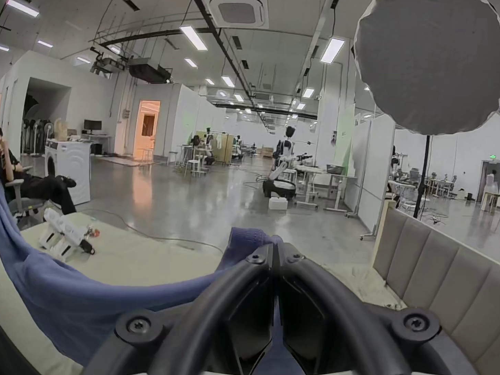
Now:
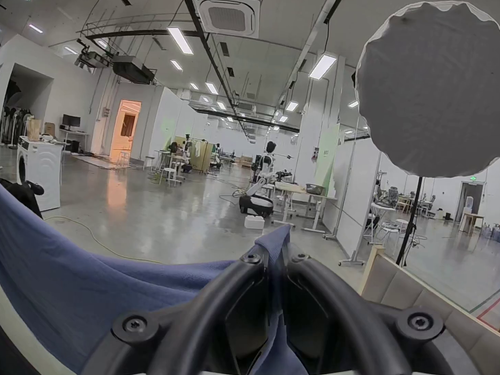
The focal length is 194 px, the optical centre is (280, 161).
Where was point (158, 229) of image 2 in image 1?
[186, 214]
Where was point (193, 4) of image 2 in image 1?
[202, 2]
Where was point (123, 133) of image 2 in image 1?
[144, 133]
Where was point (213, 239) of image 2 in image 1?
[239, 220]
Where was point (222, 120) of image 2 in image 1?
[241, 112]
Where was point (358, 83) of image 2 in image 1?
[357, 55]
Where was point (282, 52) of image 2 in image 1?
[293, 41]
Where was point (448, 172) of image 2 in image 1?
[446, 128]
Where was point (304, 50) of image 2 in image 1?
[315, 37]
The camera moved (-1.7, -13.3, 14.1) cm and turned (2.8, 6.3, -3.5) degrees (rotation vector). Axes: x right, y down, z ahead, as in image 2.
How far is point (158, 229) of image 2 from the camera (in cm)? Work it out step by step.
Same point in image 1: (186, 214)
Lens distortion: too large to triangulate
Estimated depth: about 224.6 cm
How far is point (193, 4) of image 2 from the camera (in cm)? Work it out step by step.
Same point in image 1: (202, 2)
Lens distortion: too large to triangulate
Estimated depth: about 255.8 cm
